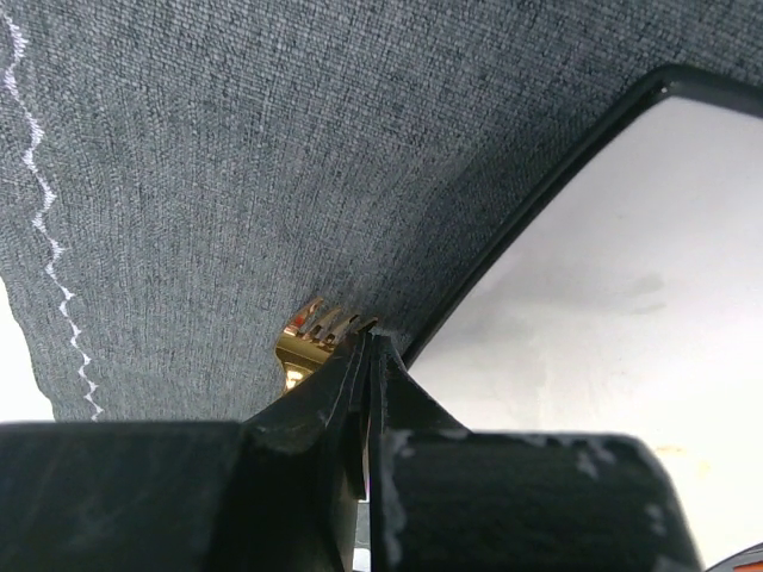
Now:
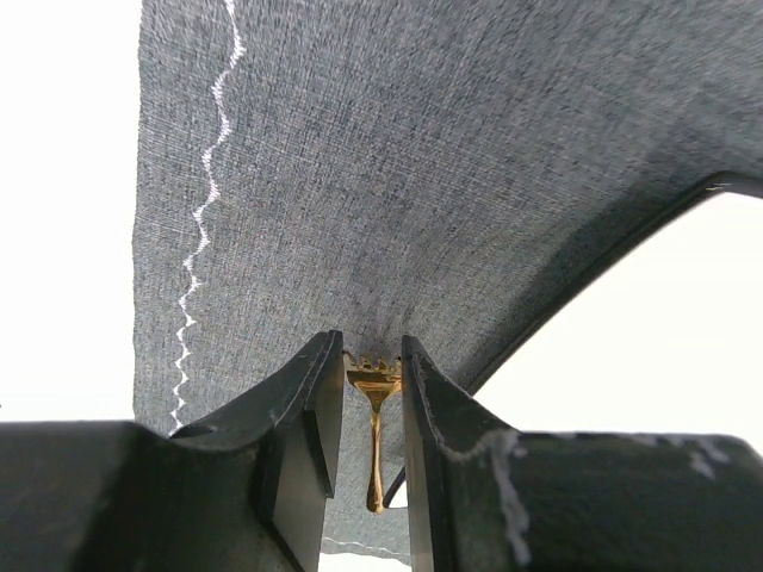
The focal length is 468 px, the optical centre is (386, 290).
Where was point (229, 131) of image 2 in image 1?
[25, 43]
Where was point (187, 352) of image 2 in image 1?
[77, 329]
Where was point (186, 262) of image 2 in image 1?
[36, 222]
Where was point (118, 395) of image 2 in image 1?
[22, 376]
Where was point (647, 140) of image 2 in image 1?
[578, 38]
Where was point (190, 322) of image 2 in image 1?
[68, 295]
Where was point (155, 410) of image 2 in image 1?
[65, 394]
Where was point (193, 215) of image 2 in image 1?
[23, 161]
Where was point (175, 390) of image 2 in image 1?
[81, 372]
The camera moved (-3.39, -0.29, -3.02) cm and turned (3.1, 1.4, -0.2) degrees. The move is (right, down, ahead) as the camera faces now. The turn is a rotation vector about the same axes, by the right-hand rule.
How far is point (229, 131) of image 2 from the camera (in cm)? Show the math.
Match in image 1: (25, 43)
Lens distortion: small
Corrected for the turn = (25, 43) rotated by (-3.1, -1.4, 0.2) degrees = (17, 69)
Disparity in x = 17 - 229 = -212 px
Pixels from centre = 17 - 386 = -369 px
Depth = (focal length · move right - pixels from centre · move ahead) / disparity = (468 · (-3.39) - (-369) · (-3.02)) / (-212) = (-1586.52 - 1114.38) / (-212) = -2700.9 / (-212) = 12.7 cm
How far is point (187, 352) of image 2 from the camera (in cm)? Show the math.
Match in image 1: (77, 329)
Lens distortion: small
Corrected for the turn = (77, 329) rotated by (-3.1, -1.4, 0.2) degrees = (58, 354)
Disparity in x = 58 - 187 = -129 px
Pixels from centre = 58 - 386 = -328 px
Depth = (focal length · move right - pixels from centre · move ahead) / disparity = (468 · (-3.39) - (-328) · (-3.02)) / (-129) = (-1586.52 - 990.56) / (-129) = -2577.08 / (-129) = 20.0 cm
